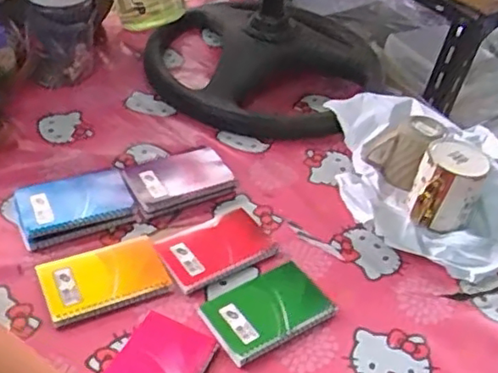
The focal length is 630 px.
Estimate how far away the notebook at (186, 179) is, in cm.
82.1
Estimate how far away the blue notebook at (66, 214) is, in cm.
76.9
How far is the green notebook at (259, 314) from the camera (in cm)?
67.7
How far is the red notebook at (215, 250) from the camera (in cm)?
74.3
